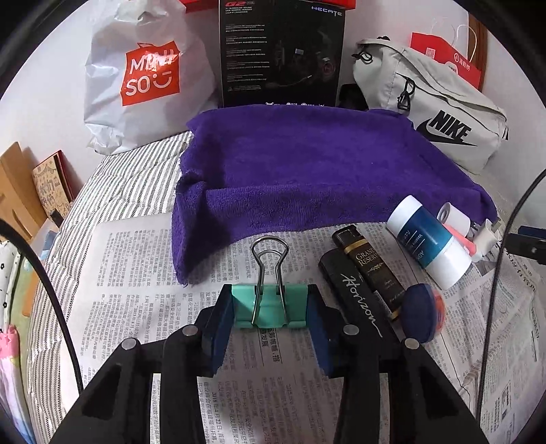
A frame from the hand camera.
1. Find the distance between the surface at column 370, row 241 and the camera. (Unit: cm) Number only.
15.2
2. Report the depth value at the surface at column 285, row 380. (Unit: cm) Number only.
9.2
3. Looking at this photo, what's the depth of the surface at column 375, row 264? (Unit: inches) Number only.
5.1
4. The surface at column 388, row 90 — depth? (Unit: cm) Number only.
25.6
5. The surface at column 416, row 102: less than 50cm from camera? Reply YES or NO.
YES.
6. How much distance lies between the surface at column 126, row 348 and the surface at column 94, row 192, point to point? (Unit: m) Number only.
0.253
